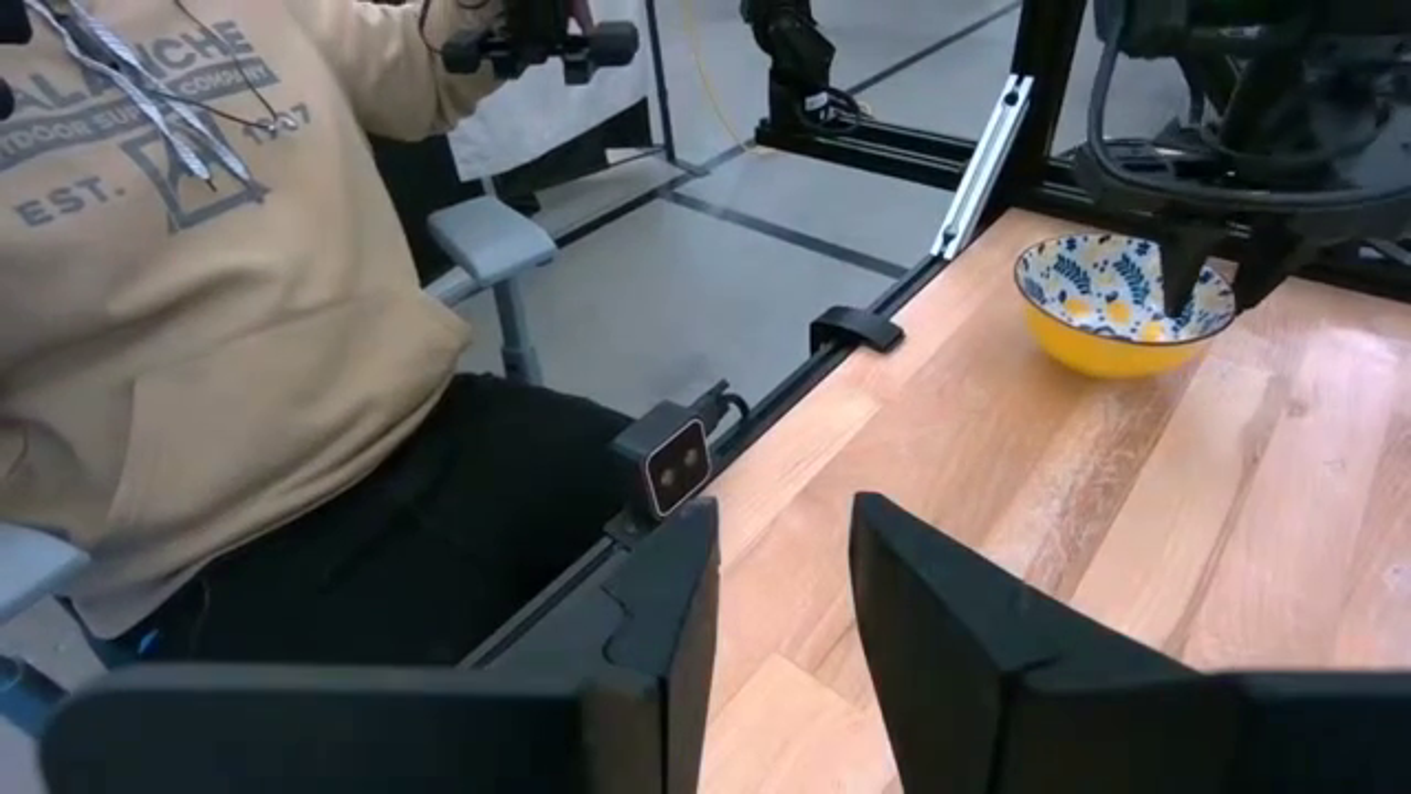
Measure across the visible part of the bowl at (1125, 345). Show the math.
Physical span: about 11.7 cm
Edges: (1026, 306), (1233, 306)
Span in pixels = 1233 - 1026 = 207 px
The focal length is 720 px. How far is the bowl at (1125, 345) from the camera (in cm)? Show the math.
Depth = focal length * physical span / span in pixels = 720 * 11.7 / 207 = 40.7 cm
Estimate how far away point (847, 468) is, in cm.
41.4
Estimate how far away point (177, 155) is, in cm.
50.2
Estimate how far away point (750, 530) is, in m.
0.39
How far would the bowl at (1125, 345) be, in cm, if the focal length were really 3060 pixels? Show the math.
Depth = focal length * physical span / span in pixels = 3060 * 11.7 / 207 = 173.0 cm
